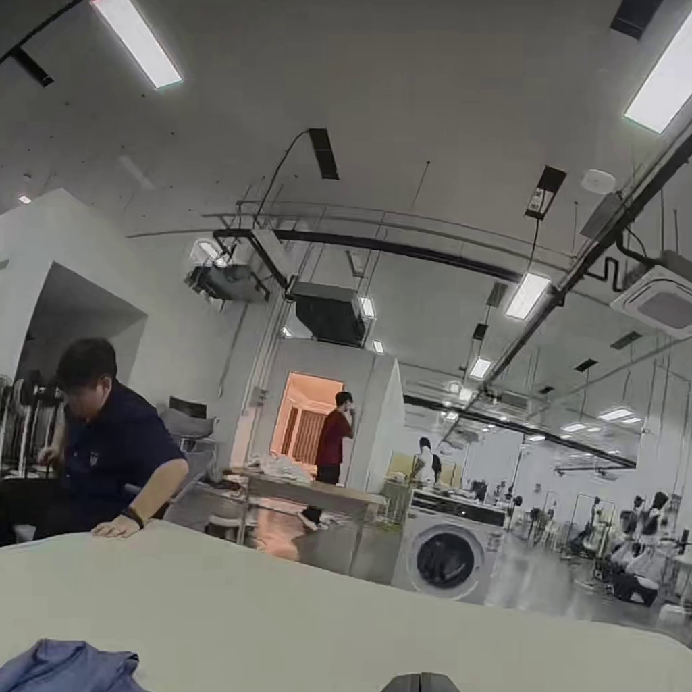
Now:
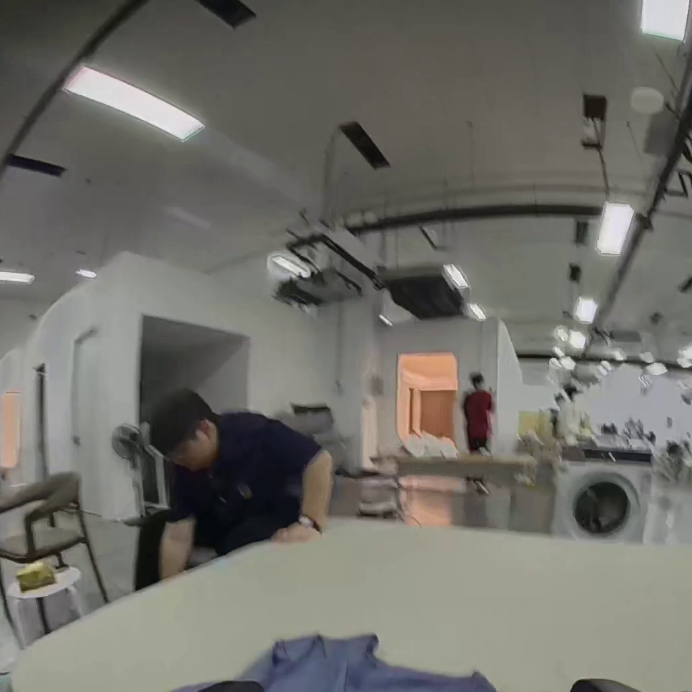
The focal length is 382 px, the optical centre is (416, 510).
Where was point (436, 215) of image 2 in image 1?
[365, 242]
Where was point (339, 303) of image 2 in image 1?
[245, 304]
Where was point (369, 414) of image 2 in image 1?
[245, 423]
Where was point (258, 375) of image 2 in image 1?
[145, 356]
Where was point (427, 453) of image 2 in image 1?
[280, 475]
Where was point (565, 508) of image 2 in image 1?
[408, 554]
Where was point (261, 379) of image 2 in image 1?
[147, 361]
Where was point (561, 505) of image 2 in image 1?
[405, 551]
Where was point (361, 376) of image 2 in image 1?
[246, 383]
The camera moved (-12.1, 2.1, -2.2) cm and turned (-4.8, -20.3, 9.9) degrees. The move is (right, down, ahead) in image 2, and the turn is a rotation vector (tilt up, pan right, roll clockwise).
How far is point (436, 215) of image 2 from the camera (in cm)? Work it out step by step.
Match in image 1: (365, 242)
Lens distortion: too large to triangulate
Depth by eye: about 397.8 cm
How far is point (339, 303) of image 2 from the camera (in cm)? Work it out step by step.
Match in image 1: (245, 304)
Lens distortion: too large to triangulate
Depth by eye: about 648.8 cm
